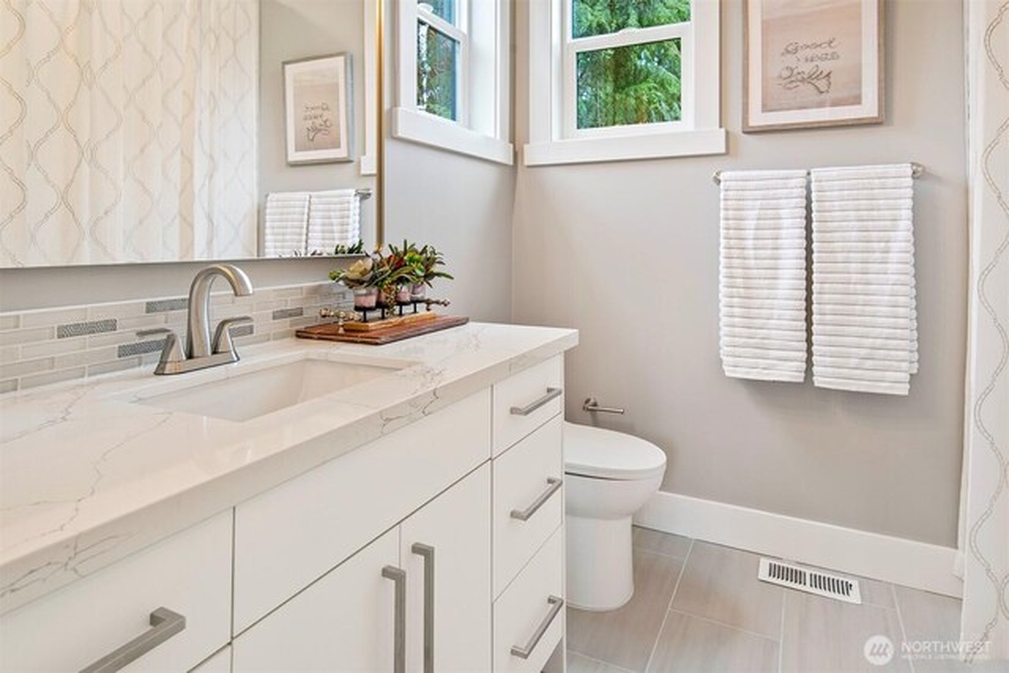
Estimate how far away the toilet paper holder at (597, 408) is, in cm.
241.3
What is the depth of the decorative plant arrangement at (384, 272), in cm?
161.3
